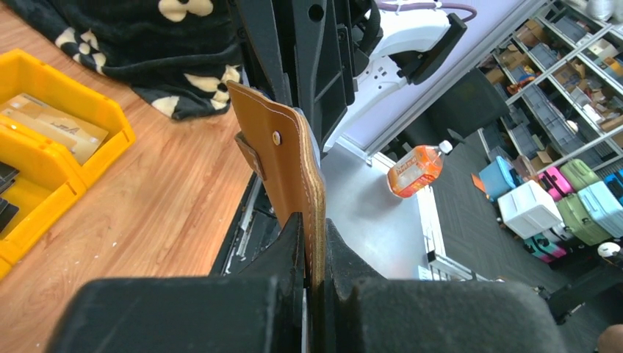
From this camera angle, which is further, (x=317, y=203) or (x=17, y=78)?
(x=17, y=78)

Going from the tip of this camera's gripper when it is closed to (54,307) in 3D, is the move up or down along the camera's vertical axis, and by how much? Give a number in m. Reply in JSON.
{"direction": "down", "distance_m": 0.129}

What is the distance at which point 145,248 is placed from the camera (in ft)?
1.50

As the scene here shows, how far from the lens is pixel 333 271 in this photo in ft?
0.26

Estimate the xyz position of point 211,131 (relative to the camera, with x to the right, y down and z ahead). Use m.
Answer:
(-0.221, -0.101, 0.661)

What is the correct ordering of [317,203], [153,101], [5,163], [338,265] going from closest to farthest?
[338,265], [317,203], [5,163], [153,101]

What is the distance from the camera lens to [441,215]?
2874 millimetres

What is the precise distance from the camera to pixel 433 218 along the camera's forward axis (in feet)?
3.29

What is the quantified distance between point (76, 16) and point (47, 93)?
0.568 ft

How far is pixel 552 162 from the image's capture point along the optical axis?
3.95m

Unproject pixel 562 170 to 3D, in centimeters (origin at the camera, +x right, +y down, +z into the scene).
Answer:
(292.9, -11.4, 374.5)

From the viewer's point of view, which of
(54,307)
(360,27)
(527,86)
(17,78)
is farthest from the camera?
(527,86)

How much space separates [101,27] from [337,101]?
1.850 feet

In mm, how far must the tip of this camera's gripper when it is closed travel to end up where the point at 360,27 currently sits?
242

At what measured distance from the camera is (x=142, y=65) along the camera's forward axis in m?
0.57

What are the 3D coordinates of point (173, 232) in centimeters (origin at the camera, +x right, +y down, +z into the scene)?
(-22.4, 8.3, 49.4)

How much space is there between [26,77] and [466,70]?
849mm

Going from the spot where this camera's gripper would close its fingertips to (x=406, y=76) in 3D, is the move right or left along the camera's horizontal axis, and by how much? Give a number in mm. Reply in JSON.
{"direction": "right", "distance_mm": 146}

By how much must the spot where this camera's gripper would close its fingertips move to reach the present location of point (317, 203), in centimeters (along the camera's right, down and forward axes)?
(0.1, -1.0, -4.0)

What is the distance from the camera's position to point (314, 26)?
15.5 cm

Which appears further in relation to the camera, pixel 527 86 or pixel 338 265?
pixel 527 86

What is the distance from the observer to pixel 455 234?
2.81 m

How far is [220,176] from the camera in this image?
609 mm

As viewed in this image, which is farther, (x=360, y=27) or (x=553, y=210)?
(x=553, y=210)

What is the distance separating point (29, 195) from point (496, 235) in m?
3.72

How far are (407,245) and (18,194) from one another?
77.0 cm

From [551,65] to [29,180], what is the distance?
589.7 cm
